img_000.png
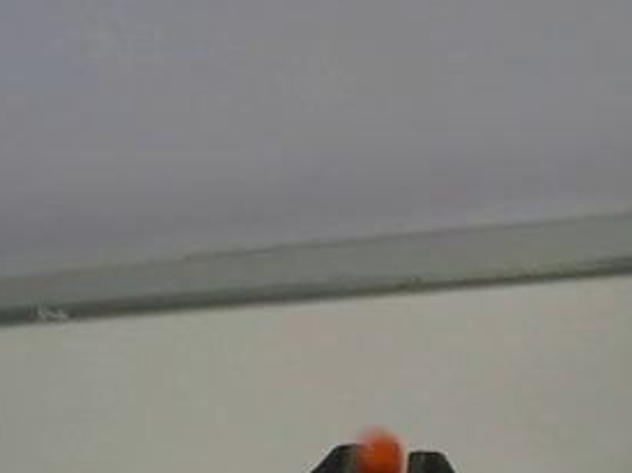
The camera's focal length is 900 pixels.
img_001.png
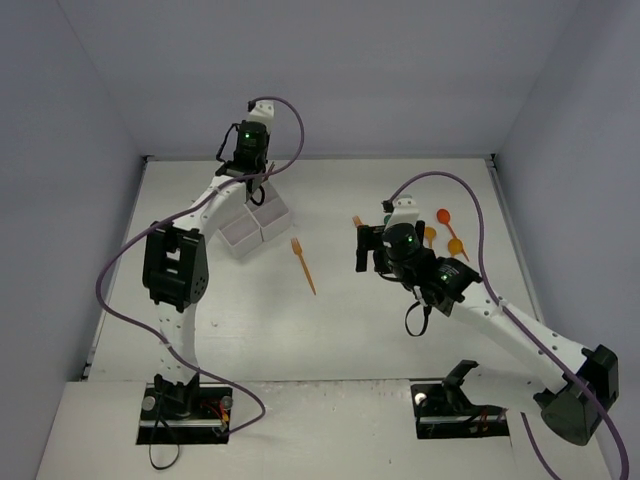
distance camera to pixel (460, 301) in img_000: 0.379 m.
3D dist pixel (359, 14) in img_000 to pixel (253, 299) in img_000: 0.167 m.
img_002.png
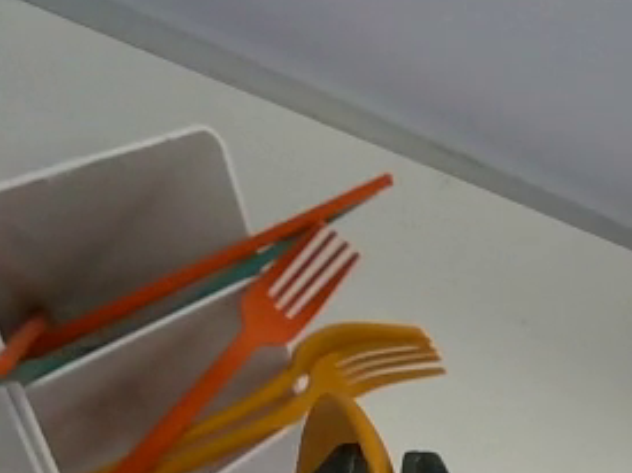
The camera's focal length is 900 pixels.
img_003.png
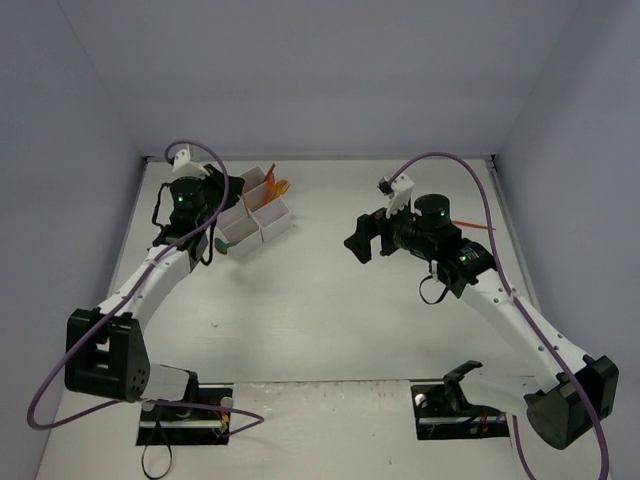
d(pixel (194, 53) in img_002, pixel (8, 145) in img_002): 0.131 m.
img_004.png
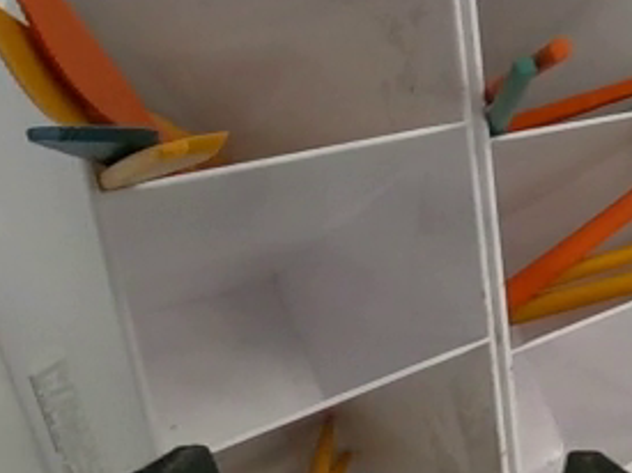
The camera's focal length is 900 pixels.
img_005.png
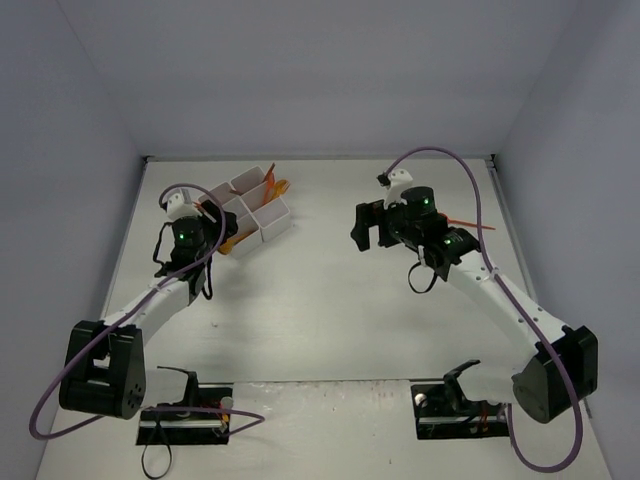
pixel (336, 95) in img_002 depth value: 0.558 m.
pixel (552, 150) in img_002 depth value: 0.611 m.
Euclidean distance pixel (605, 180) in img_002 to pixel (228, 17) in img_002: 0.292 m.
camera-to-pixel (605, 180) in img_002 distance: 0.639 m.
